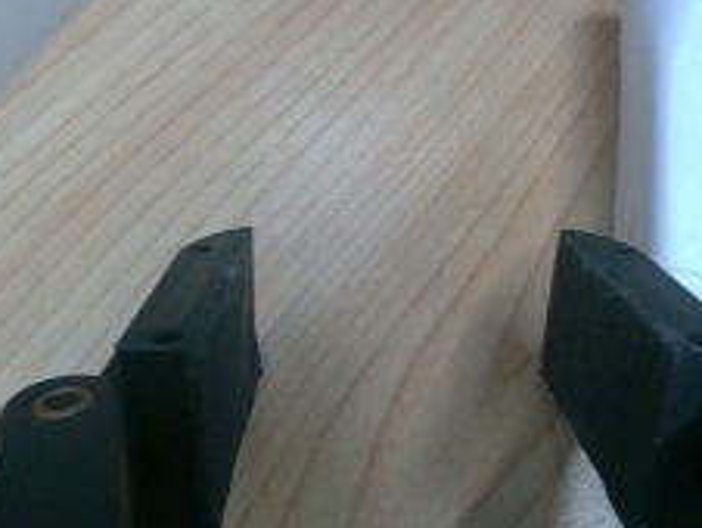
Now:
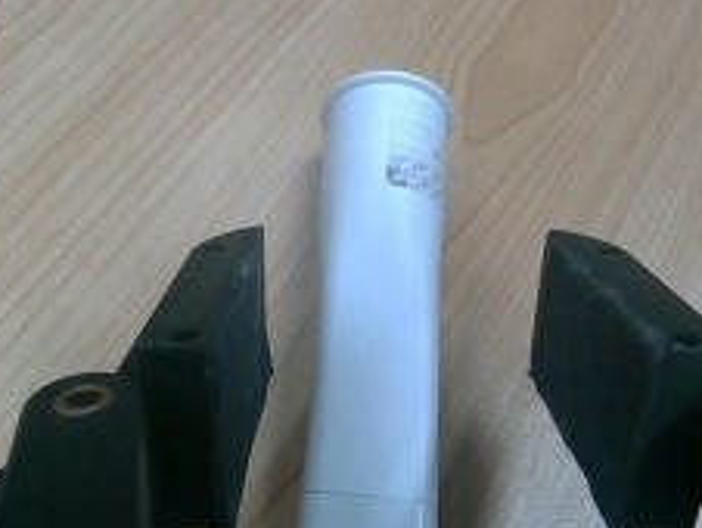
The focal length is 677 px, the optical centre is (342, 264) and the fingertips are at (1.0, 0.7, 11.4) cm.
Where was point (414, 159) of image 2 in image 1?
out of view
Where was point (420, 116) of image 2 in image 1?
out of view
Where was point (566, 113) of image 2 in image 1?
out of view
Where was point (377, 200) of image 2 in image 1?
out of view
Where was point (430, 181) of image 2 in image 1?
out of view
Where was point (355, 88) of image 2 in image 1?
out of view
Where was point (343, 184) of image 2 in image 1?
[668, 12]
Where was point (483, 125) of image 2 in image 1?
out of view
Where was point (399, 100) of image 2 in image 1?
out of view
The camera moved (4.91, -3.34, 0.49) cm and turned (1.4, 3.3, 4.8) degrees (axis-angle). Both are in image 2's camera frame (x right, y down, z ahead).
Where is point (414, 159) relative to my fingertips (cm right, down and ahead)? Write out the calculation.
Match in image 1: out of view, so can't triangulate
Depth by eye ≈ 12.3 cm
Right of the camera = (x - centre x) * depth / focal length = (414 - 342) * 12.3 / 677 = 1.3 cm
Down from the camera = (y - centre y) * depth / focal length = (159 - 264) * 12.3 / 677 = -1.9 cm
From the fingertips = (right, down, depth) - fingertips = (1.3, -1.9, 12.3) - (1.0, 0.7, 11.4) = (0.3, -2.6, 0.9) cm
Between the fingers? no
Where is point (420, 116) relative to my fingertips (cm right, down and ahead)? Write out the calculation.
Match in image 1: out of view, so can't triangulate
Depth by eye ≈ 12.6 cm
Right of the camera = (x - centre x) * depth / focal length = (420 - 342) * 12.6 / 677 = 1.5 cm
Down from the camera = (y - centre y) * depth / focal length = (116 - 264) * 12.6 / 677 = -2.8 cm
From the fingertips = (right, down, depth) - fingertips = (1.5, -2.8, 12.6) - (1.0, 0.7, 11.4) = (0.5, -3.5, 1.2) cm
Between the fingers? no
